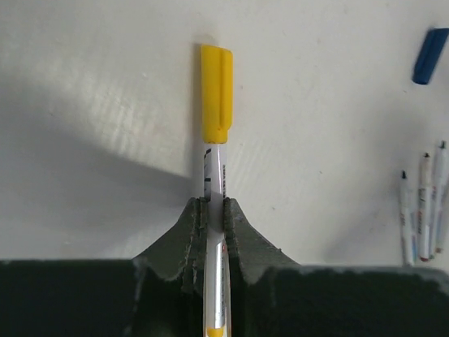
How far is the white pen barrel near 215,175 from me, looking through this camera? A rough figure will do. Close to 14 cm.
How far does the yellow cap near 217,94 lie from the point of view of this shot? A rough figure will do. Maybe 13 cm.
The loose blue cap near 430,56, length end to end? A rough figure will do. Probably 4 cm.
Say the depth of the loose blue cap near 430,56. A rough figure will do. The depth is 23 cm.
